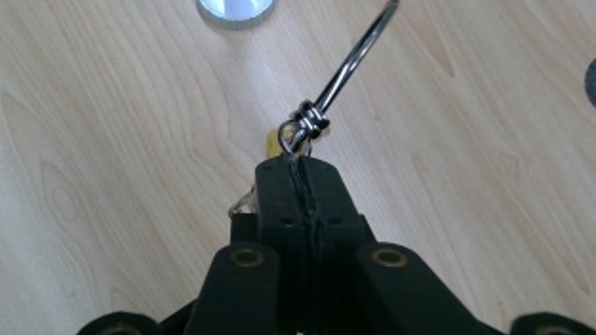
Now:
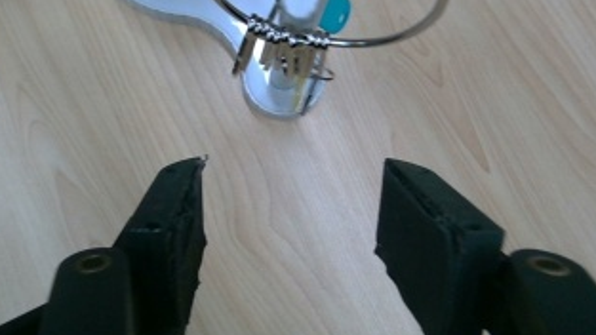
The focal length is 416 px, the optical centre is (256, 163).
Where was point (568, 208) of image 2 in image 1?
[535, 110]
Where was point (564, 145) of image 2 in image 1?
[530, 46]
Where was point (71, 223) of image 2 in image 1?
[20, 144]
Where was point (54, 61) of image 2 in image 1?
out of view
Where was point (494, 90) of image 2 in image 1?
out of view
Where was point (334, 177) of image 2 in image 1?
[293, 87]
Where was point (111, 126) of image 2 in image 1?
[58, 42]
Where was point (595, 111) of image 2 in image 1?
[560, 11]
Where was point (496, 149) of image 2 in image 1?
[460, 52]
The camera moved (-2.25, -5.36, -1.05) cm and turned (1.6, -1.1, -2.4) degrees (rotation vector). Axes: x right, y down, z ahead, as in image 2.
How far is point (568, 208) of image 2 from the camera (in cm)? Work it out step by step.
In image 1: (535, 110)
Lens distortion: small
With the camera's turn undone = (535, 110) rotated by (-1.6, 1.1, 2.4) degrees = (548, 133)
Disparity in y = 133 - 208 = -75 px
Pixels from centre = 133 - 163 = -30 px
Depth = (focal length × move down - pixels from centre × move ahead) / disparity = (416 × (-5.36) - (-30) × (-1.05)) / (-75) = (-2229.76 - 31.5) / (-75) = -2261.26 / (-75) = 30.2 cm
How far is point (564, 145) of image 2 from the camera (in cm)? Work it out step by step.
In image 1: (530, 46)
Lens distortion: small
With the camera's turn undone = (530, 46) rotated by (-1.6, 1.1, 2.4) degrees = (544, 69)
Disparity in y = 69 - 145 = -76 px
Pixels from centre = 69 - 163 = -94 px
Depth = (focal length × move down - pixels from centre × move ahead) / disparity = (416 × (-5.36) - (-94) × (-1.05)) / (-76) = (-2229.76 - 98.7) / (-76) = -2328.46 / (-76) = 30.6 cm
